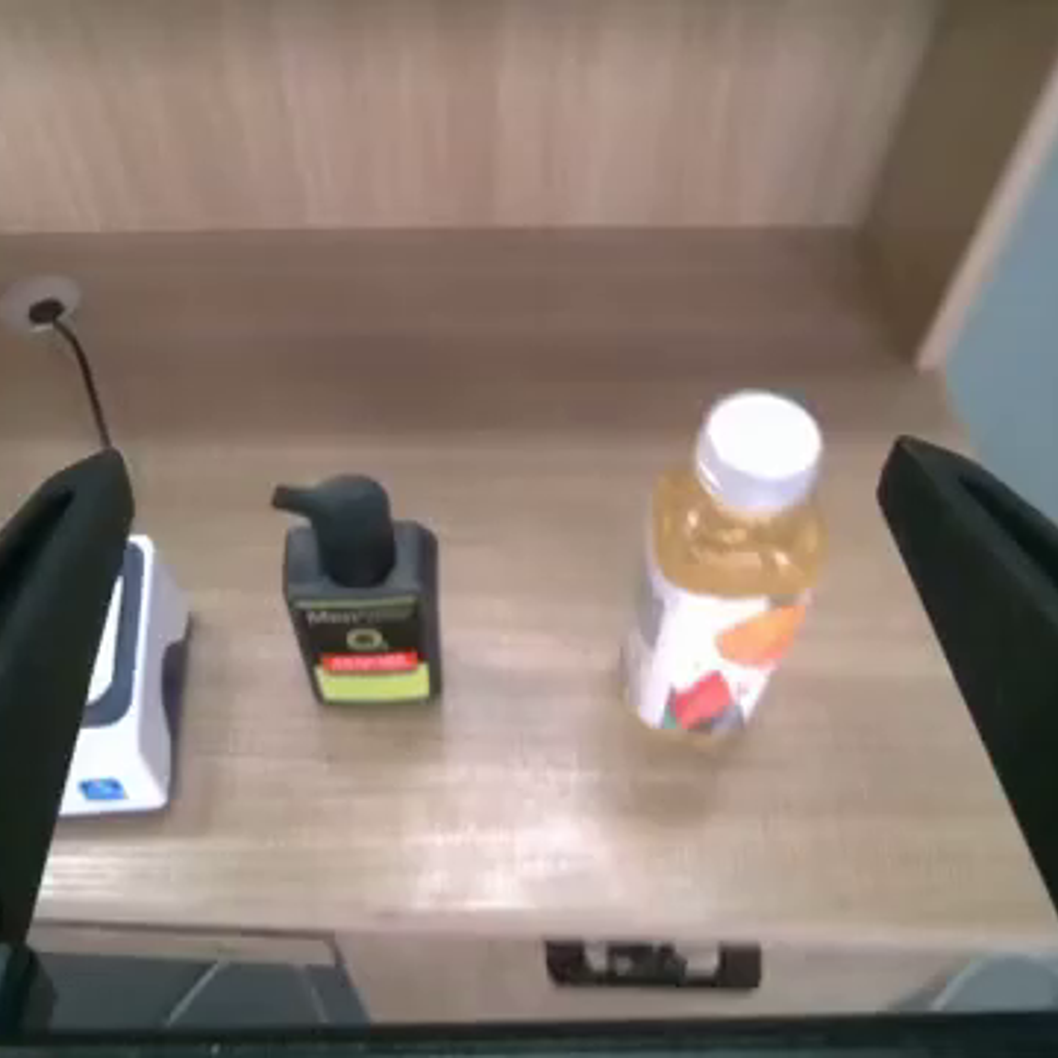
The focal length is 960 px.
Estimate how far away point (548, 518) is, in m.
0.563
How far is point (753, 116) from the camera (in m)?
0.659
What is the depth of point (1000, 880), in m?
0.428
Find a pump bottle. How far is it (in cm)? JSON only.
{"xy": [360, 603], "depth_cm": 40.9}
